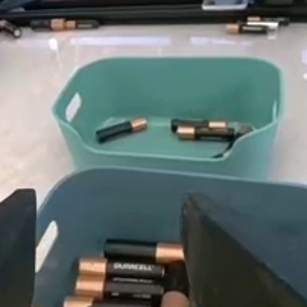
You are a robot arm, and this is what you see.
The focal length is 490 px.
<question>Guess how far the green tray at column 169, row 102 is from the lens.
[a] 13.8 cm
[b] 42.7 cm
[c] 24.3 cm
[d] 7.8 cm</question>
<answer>b</answer>
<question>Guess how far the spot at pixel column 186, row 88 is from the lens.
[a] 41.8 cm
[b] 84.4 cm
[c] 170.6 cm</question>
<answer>a</answer>
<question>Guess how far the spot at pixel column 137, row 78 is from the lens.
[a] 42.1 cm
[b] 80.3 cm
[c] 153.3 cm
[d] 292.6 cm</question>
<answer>a</answer>
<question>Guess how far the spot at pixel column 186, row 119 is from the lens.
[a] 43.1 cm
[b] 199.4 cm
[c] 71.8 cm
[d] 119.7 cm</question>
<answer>a</answer>
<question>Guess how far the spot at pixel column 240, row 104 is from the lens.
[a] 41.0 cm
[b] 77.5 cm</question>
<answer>a</answer>
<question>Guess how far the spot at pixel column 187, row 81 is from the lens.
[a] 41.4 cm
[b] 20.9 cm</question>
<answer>a</answer>
